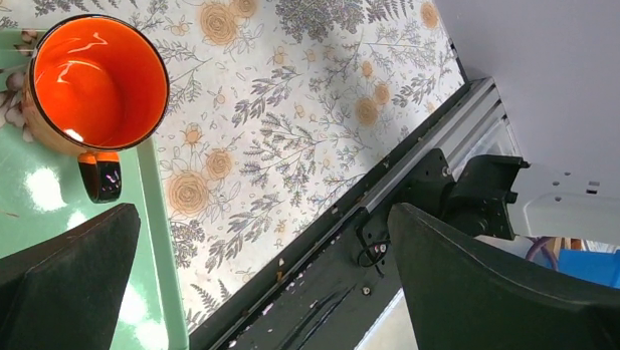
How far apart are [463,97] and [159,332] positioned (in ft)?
1.867

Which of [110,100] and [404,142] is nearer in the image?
[110,100]

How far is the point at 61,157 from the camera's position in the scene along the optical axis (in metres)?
0.319

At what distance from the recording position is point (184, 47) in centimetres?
39.5

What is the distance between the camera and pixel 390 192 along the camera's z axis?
56.1cm

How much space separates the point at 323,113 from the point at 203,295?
0.240m

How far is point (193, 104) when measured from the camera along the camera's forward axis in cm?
39.8

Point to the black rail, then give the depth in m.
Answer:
(370, 234), 0.531 m

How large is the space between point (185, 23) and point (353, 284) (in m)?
0.343

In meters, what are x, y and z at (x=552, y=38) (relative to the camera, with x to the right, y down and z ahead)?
(0.362, -0.205, 0.664)

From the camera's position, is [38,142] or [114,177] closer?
[114,177]

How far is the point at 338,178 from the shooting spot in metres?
0.514

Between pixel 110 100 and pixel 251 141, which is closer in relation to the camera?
pixel 110 100

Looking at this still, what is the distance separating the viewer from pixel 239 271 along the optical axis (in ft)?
1.385

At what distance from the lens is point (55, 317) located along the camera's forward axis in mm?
89

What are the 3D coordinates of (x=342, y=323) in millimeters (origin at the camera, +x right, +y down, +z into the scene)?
(35, 167, 500)

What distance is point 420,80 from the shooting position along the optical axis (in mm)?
629

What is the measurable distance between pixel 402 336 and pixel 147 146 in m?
0.400
